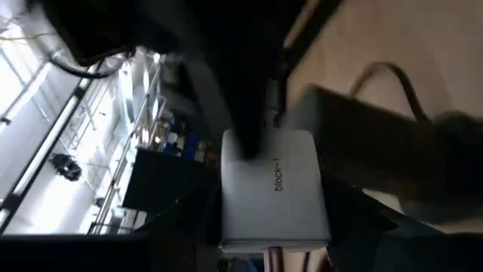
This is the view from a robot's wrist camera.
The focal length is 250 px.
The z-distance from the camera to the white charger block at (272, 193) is 84 mm.
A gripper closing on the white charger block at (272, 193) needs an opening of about 36 mm.
